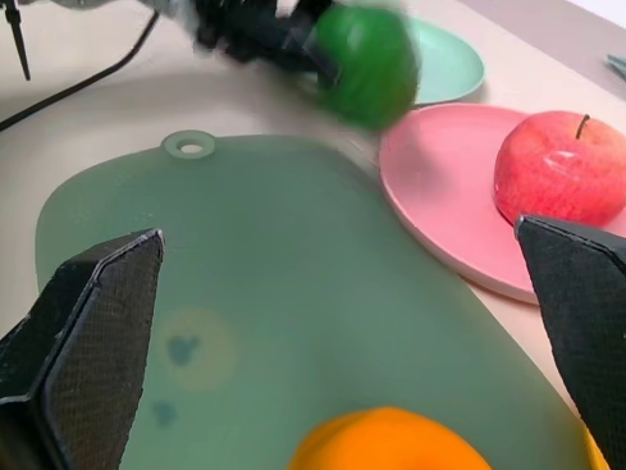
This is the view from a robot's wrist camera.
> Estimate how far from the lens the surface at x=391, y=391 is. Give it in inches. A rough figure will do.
Roughly 9 in
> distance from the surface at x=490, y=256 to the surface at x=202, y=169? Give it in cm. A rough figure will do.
Roughly 19 cm
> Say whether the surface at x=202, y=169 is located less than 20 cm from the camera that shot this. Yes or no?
No
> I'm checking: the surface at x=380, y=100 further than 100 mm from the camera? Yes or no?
Yes
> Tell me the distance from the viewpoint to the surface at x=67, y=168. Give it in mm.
Roughly 319 mm
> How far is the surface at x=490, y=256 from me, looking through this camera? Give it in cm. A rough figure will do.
Roughly 31 cm
